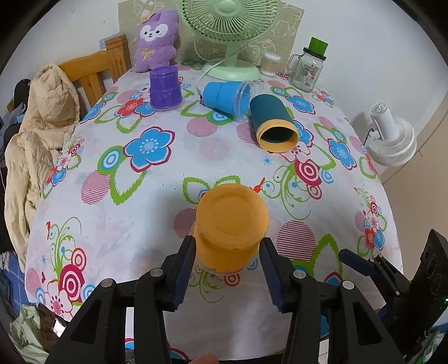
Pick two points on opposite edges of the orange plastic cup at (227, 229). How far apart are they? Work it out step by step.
True size: about 4.9 cm
Edges: (194, 223), (264, 236)
Size in pixels = sqrt((264 - 194)^2 + (236 - 223)^2) = 71 px
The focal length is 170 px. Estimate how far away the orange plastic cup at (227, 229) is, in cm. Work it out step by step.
Depth = focal length * true size / size in pixels = 170 * 4.9 / 71 = 11.7 cm
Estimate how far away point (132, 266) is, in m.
0.161
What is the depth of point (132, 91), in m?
0.326
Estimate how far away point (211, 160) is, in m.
0.242
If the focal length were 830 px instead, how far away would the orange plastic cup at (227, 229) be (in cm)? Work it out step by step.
Depth = focal length * true size / size in pixels = 830 * 4.9 / 71 = 57.3 cm
